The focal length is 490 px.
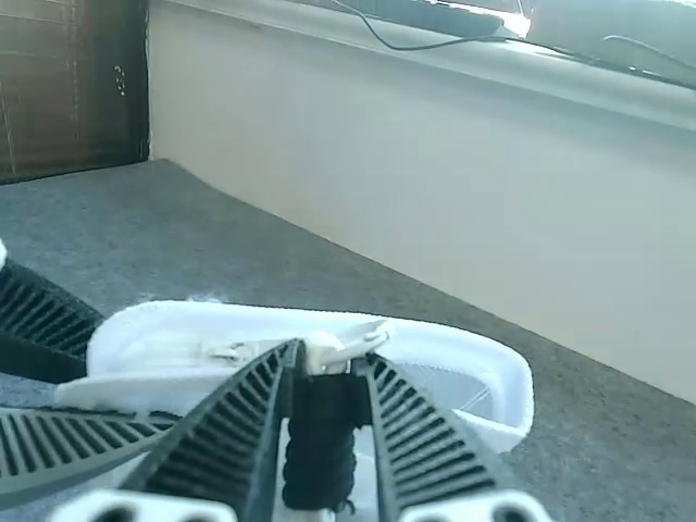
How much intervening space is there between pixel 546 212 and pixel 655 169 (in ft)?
0.32

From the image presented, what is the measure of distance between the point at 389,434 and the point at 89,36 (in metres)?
0.73

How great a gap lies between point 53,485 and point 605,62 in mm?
428

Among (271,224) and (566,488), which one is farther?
(271,224)

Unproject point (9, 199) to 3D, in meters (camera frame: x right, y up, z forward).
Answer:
(-0.406, 0.072, 0.568)

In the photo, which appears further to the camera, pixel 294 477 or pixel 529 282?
pixel 529 282

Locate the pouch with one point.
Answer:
(456, 364)

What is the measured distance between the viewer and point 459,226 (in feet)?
1.74

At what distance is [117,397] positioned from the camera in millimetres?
136

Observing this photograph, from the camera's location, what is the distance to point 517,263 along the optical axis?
1.683 feet

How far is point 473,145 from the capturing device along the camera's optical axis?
489 mm

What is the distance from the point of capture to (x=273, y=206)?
653 mm

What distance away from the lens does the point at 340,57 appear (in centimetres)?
52.3

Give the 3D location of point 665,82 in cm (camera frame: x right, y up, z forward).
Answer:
(22.6, 13.3, 36.3)

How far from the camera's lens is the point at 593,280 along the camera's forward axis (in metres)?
0.48

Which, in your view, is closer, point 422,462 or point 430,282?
point 422,462

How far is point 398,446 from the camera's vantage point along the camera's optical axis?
0.09 metres

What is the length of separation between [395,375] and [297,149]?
0.52 meters
